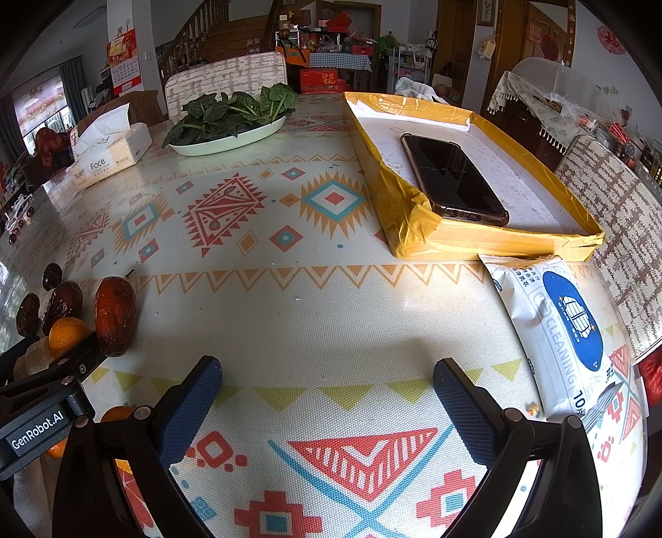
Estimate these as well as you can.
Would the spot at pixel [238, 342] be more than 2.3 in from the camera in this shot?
Yes
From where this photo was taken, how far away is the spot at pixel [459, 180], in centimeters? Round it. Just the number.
20
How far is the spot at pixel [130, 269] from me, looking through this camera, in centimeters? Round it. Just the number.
15
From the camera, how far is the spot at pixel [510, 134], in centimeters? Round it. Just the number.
98
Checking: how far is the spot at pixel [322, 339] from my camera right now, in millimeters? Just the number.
125
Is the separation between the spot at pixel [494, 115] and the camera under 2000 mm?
Yes
